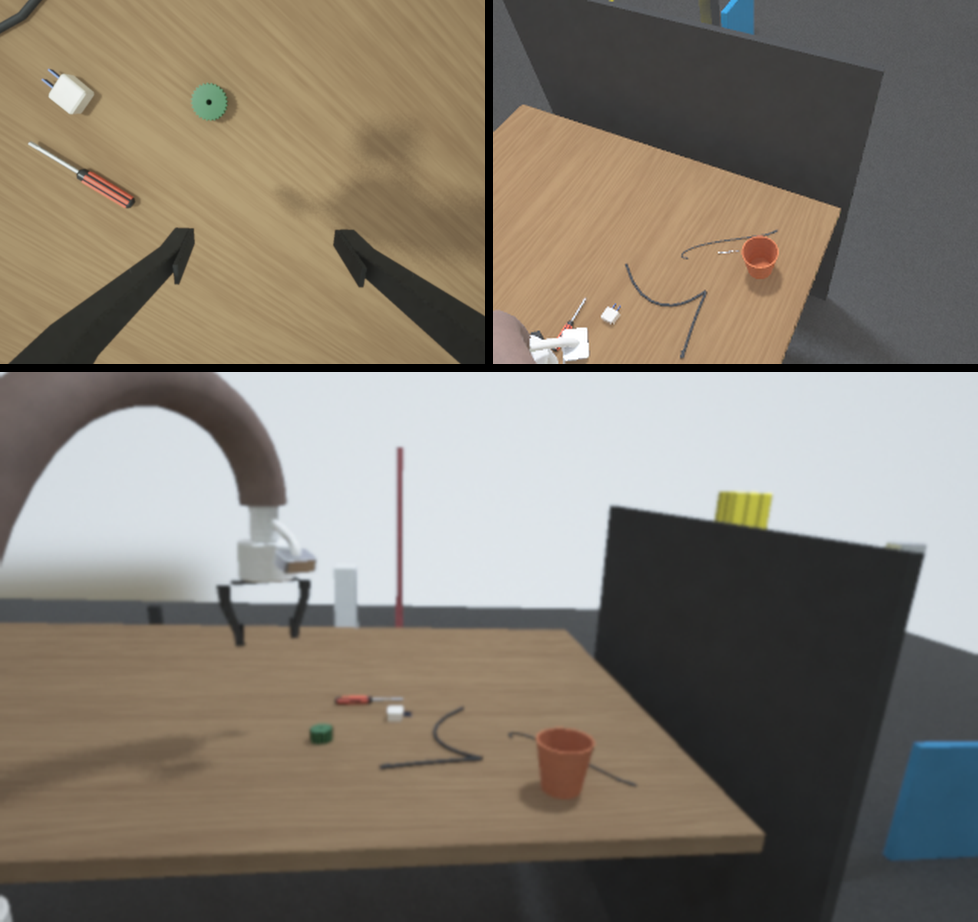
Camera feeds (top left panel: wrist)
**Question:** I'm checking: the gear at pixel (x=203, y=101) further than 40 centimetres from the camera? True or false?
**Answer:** False.

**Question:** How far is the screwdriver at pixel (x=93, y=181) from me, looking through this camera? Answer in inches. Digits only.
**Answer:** 11.2

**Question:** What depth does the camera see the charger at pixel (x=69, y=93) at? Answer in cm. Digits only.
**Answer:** 25.2

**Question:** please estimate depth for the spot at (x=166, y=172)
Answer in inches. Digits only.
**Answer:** 11.7

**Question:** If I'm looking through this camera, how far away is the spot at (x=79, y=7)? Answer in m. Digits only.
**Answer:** 0.246

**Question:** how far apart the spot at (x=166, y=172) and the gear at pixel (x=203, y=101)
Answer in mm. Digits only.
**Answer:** 99

